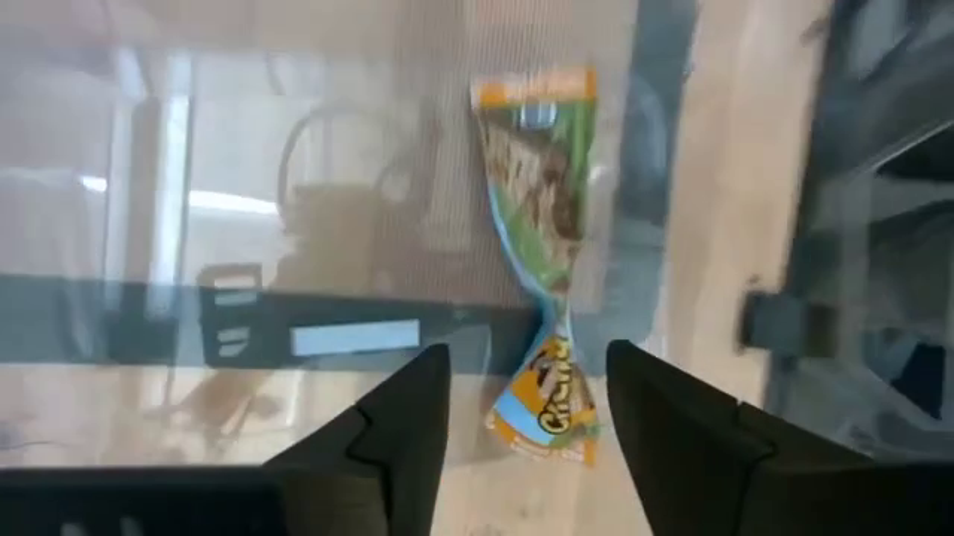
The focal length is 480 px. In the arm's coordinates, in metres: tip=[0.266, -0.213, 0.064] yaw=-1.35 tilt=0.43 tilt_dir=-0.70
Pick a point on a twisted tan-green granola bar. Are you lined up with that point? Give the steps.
Twisted tan-green granola bar: at (537, 195)
Going straight down, the gripper lands at: (444, 309)
Offset right in the image ≈ 0.034 m
Offset up in the image ≈ 0.042 m
Image right, in the arm's axes = (cos(yaw), sin(yaw)) = (cos(-1.35), sin(-1.35)) = (0.219, -0.976)
Image up, in the arm's axes = (-sin(yaw), cos(yaw)) = (0.976, 0.219)
Move = offset right · image right + offset up · image up = 0.034 · (0.219, -0.976) + 0.042 · (0.976, 0.219) = (0.048, -0.024) m
New position = tip + move = (0.266, -0.213) + (0.048, -0.024) = (0.314, -0.237) m
Distance to move = √(0.048² + (-0.024)²) = 0.054 m
Lined up (within 0.02 m)? 0.054 ≥ 0.02, so no
